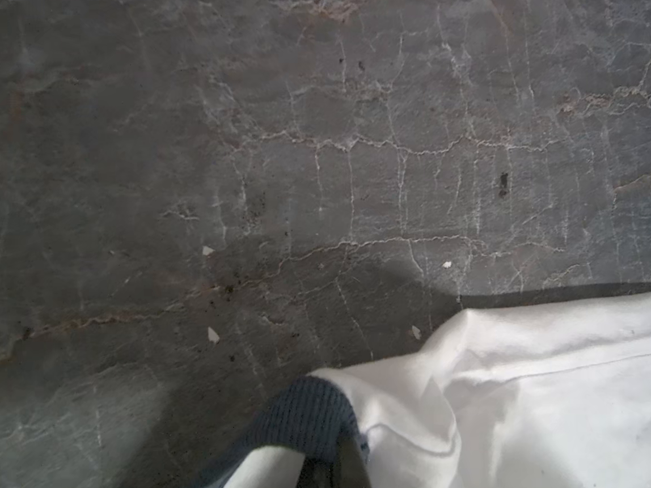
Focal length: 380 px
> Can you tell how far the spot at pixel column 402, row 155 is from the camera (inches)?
approximately 5.3 in
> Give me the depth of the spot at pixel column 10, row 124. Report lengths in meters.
approximately 0.097 m
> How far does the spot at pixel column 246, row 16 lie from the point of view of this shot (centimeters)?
approximately 11.4 cm
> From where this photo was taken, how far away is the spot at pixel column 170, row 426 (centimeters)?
approximately 11.5 cm
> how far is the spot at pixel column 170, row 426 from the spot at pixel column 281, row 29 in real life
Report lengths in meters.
approximately 0.117 m
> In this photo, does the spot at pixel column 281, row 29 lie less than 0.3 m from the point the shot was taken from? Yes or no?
yes
